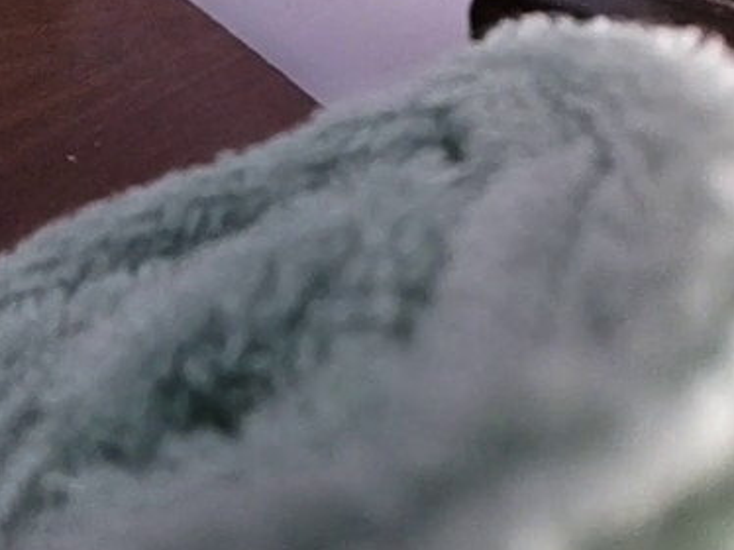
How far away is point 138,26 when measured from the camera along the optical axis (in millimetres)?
455

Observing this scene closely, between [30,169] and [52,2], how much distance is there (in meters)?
0.18

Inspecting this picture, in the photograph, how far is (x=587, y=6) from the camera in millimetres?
83

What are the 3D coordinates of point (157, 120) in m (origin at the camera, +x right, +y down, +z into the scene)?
(-0.132, -0.098, 0.397)

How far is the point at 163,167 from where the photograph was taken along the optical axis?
37.1 cm

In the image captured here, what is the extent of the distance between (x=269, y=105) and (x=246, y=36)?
15.7cm

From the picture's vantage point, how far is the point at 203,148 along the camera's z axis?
406 mm

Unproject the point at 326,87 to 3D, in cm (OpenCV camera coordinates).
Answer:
(-3.7, -16.5, 56.8)

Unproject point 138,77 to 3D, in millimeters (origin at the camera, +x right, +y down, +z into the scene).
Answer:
(-154, -133, 415)

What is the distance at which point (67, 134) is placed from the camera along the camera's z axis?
34.0cm

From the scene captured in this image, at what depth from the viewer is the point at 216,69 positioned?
0.48 m

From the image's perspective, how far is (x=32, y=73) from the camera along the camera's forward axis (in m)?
0.35

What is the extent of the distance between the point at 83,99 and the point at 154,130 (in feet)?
0.16

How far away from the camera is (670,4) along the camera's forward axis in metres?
0.08

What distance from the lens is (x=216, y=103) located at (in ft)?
1.48
